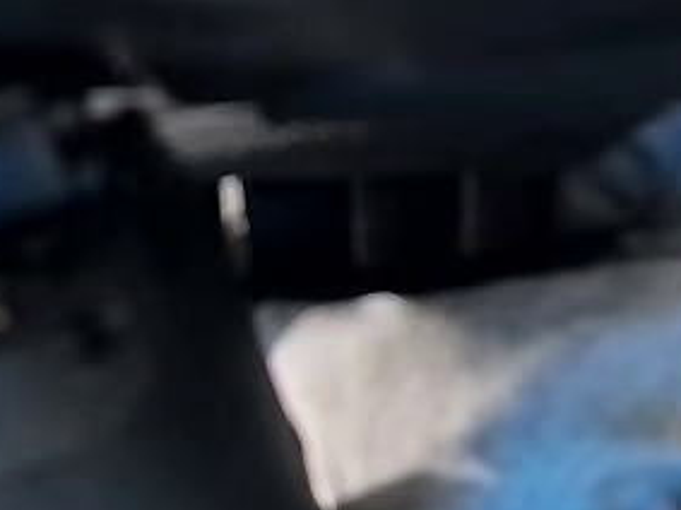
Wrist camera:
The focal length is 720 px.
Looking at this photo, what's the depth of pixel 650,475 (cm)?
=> 8.3 cm from the camera.
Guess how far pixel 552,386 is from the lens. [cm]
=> Roughly 8.9 cm from the viewpoint.
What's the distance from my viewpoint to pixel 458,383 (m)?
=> I'd say 0.095 m.
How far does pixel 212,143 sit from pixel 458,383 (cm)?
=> Roughly 5.1 cm in a straight line.
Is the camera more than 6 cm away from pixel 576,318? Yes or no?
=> yes
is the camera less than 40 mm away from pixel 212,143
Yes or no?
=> no
